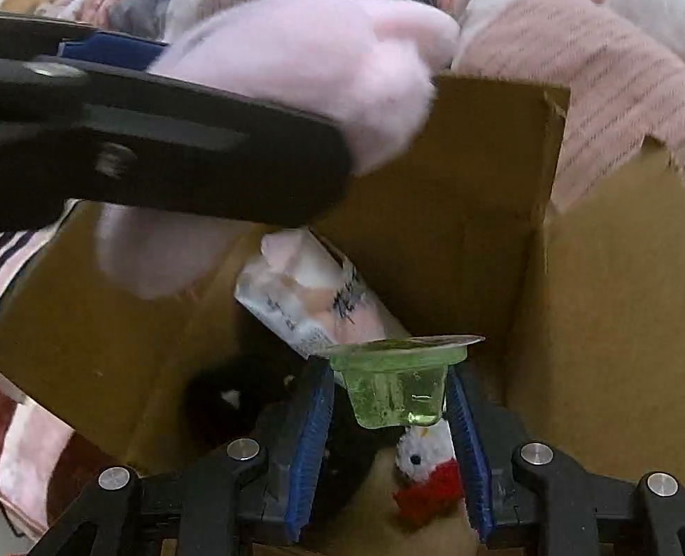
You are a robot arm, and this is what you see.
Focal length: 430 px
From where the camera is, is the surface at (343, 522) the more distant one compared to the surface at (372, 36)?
yes

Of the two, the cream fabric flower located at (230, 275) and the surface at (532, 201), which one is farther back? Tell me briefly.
This photo doesn't show any cream fabric flower.

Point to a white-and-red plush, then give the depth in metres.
(425, 468), 0.195 metres

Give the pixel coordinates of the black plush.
(229, 401)

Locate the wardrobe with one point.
There isn't a wardrobe in this view.

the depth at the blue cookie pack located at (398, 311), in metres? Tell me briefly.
This image doesn't seem to have a blue cookie pack in it.

